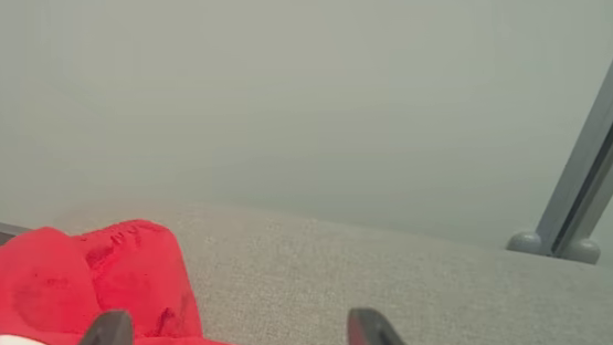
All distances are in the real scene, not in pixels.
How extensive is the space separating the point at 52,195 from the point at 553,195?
760 millimetres

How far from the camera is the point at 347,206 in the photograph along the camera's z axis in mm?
800

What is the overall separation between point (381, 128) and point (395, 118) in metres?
0.022

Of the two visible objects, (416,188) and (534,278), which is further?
(416,188)

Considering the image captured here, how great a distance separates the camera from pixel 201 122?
0.783 metres

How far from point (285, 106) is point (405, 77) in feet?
0.511

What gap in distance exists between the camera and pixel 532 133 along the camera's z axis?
718mm

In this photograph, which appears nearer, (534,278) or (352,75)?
(534,278)

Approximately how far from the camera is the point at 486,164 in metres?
0.744

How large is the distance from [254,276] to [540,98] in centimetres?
46.6

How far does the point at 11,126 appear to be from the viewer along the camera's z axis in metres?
0.839

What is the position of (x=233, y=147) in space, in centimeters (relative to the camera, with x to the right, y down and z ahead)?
(-10.4, -3.4, 79.3)

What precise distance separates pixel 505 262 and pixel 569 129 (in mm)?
316

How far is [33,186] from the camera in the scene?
0.885m

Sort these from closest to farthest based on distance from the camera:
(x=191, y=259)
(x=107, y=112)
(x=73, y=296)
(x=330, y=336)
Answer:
(x=73, y=296) → (x=330, y=336) → (x=191, y=259) → (x=107, y=112)

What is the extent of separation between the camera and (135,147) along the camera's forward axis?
32.25 inches

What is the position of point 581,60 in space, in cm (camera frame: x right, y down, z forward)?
(30.7, -12.1, 67.6)

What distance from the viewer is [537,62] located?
2.247ft

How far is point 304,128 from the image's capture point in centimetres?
76.3

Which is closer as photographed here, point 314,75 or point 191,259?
point 191,259

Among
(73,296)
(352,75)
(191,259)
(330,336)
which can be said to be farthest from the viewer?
(352,75)

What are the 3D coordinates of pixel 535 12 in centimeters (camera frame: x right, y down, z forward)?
(24.7, -16.9, 66.4)

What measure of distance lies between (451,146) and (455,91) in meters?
0.071
